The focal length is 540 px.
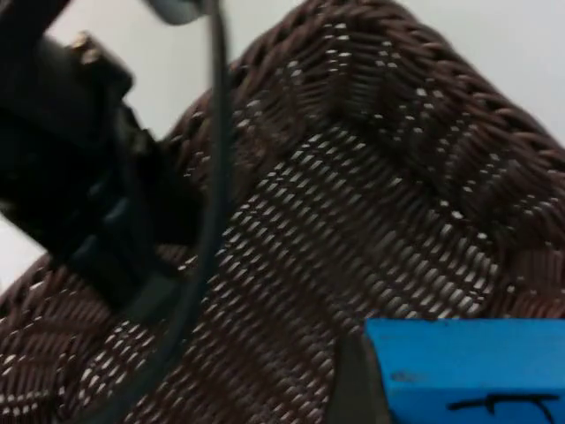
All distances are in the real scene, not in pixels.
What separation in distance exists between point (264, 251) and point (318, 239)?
0.035 meters

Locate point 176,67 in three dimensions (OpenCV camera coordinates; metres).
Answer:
(-0.076, -0.115, 0.391)

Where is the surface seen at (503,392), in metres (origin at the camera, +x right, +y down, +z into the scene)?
(0.038, 0.028, 0.092)

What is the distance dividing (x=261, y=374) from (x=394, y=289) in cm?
9.6

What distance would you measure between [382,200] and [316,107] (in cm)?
7.1

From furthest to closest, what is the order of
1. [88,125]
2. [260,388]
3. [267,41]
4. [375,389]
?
1. [260,388]
2. [267,41]
3. [88,125]
4. [375,389]

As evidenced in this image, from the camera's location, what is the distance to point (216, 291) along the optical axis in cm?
33.7

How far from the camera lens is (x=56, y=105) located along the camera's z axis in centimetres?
18.0

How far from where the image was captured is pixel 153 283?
0.647 ft

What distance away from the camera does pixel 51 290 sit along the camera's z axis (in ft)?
0.918

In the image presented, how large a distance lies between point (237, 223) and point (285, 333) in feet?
0.247

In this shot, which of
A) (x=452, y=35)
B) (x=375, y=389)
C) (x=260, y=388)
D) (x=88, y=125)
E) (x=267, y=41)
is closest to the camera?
(x=375, y=389)

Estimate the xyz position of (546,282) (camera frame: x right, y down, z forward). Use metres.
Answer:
(0.141, 0.029, 0.288)

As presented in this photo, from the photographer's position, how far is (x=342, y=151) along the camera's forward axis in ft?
1.116

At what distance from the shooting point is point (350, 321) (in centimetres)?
32.7

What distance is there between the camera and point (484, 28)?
1.235 ft

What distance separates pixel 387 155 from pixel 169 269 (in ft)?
0.607

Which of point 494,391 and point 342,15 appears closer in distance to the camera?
point 494,391

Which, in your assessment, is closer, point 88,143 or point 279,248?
point 88,143

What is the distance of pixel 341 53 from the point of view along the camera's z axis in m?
0.291

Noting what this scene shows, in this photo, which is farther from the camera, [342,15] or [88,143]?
[342,15]

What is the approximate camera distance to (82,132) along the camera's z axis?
19.0cm

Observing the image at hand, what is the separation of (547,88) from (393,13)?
0.165 metres
